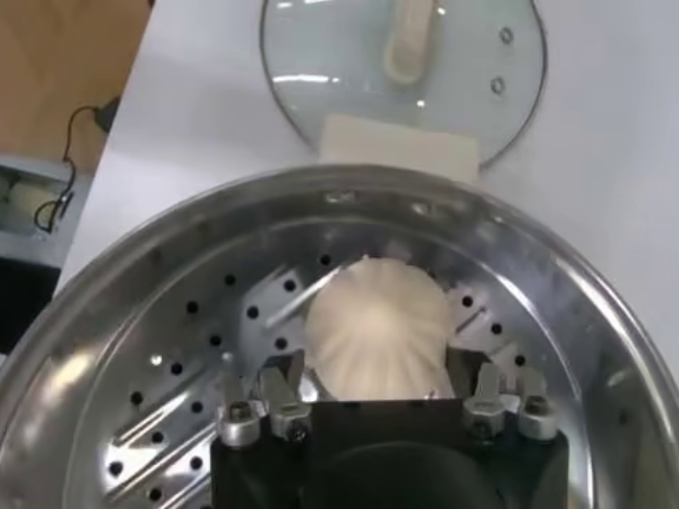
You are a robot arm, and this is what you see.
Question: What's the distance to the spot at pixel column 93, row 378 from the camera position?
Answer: 22cm

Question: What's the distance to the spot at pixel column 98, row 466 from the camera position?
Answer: 23cm

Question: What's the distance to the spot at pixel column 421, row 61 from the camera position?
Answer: 41cm

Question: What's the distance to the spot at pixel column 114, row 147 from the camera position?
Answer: 42cm

